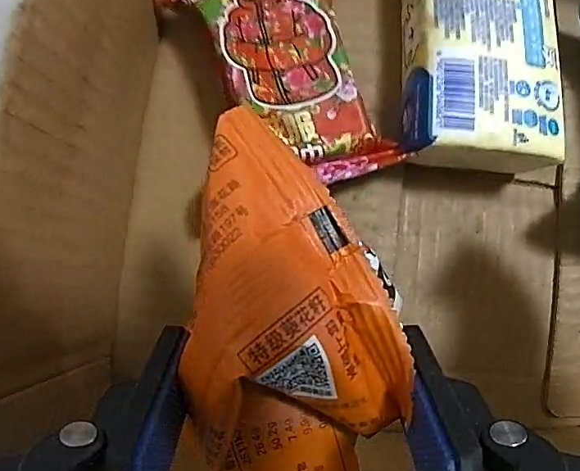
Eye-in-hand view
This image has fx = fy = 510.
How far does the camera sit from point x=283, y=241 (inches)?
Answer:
4 inches
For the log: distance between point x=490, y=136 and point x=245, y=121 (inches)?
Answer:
4 inches
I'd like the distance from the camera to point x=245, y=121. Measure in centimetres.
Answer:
11 centimetres
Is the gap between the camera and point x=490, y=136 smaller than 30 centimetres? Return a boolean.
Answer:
True
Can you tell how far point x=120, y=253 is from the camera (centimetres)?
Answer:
21 centimetres
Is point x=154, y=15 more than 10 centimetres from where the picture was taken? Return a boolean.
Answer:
True
